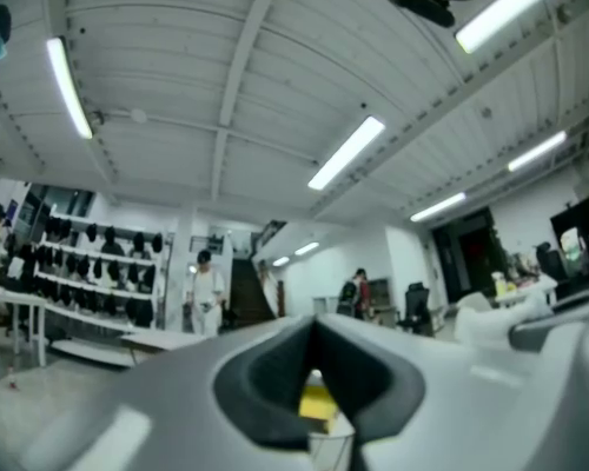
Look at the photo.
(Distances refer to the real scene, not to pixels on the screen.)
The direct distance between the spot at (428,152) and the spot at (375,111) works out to 4.0 ft.
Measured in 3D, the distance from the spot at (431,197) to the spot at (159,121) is 15.7 ft.
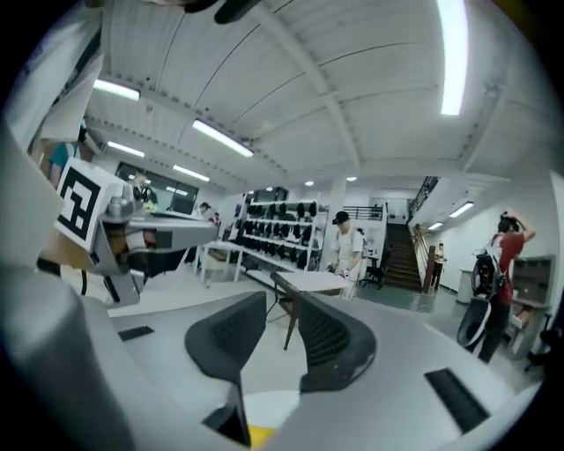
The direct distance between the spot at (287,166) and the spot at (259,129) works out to 4.1 ft.
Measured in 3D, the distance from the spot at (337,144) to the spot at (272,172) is 5.3 ft.
